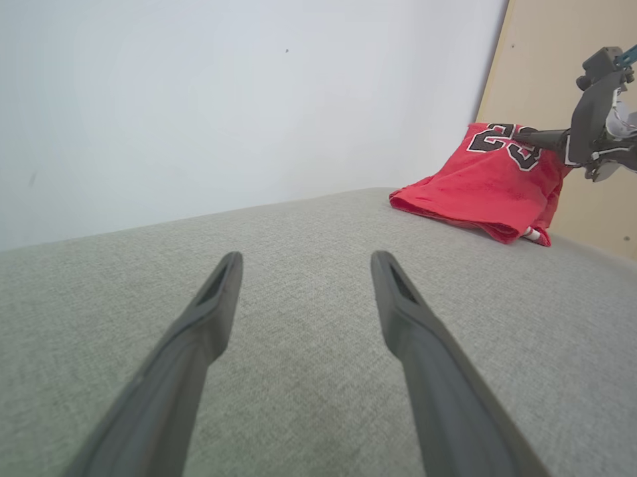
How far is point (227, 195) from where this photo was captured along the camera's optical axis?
1.679 feet

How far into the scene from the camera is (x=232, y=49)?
433mm

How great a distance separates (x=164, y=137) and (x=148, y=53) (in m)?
0.100

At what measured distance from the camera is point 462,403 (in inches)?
2.36

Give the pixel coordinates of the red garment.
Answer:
[474, 192]

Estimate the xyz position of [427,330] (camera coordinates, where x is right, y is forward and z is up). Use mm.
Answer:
(24, 73, -20)

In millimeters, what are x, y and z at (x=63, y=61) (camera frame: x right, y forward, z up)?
(-273, 319, 191)

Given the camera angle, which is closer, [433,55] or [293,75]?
[293,75]

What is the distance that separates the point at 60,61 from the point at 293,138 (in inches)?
13.04

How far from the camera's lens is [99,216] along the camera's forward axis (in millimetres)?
400

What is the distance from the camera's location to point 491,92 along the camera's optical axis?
875mm

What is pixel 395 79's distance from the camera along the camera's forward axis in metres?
0.654

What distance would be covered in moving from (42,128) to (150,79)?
0.438ft

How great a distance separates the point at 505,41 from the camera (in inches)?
32.99

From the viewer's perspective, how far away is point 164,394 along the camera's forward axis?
0.061 meters

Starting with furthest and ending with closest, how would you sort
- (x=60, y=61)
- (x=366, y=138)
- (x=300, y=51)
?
(x=366, y=138) > (x=300, y=51) > (x=60, y=61)

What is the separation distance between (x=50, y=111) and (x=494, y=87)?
3.192 ft

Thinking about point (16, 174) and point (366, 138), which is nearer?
point (16, 174)
